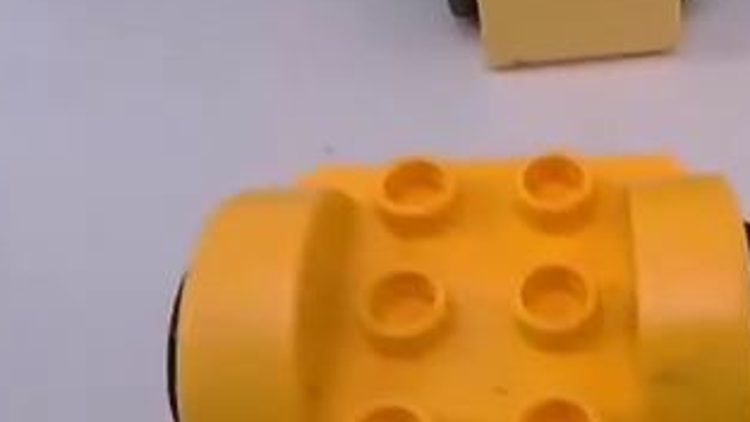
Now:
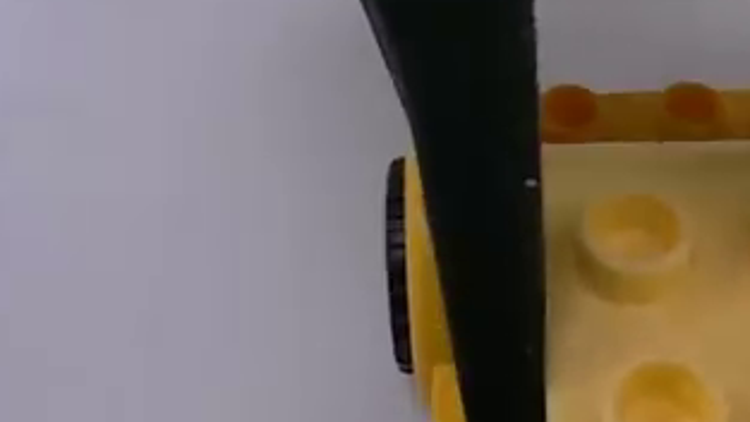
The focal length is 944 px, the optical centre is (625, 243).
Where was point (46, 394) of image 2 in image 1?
[28, 330]
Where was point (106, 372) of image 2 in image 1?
[82, 308]
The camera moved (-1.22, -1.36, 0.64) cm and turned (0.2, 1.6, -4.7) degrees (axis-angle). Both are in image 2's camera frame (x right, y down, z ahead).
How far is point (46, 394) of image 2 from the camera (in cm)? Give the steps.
In image 1: (28, 330)
Lens distortion: too large to triangulate
Estimated depth ≈ 11.6 cm
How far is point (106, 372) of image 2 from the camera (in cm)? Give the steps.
In image 1: (82, 308)
Lens distortion: small
Without the rotation = (82, 308) rotated by (-0.2, -1.6, 4.7) degrees = (43, 266)
Disparity in y = 266 - 372 = -106 px
Pixels from centre = 266 - 243 = 23 px
Depth = (focal length * move down - pixels from centre * move ahead) / disparity = (944 * (-1.36) - 23 * 0.64) / (-106) = (-1283.84 - 14.72) / (-106) = -1298.56 / (-106) = 12.3 cm
